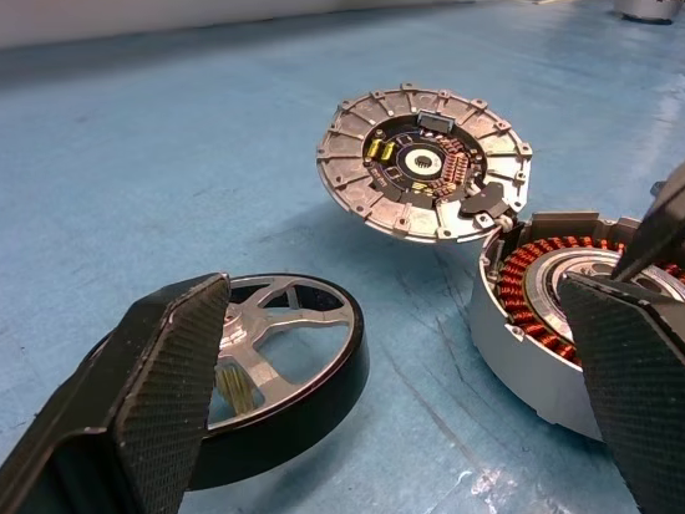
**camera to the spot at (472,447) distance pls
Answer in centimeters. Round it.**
15 centimeters

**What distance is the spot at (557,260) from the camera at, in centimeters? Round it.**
18 centimeters

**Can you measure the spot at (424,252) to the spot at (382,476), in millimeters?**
113 millimeters

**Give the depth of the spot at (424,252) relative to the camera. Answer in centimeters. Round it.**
23 centimeters

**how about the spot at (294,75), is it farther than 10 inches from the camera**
yes

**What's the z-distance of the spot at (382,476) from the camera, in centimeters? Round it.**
14 centimeters

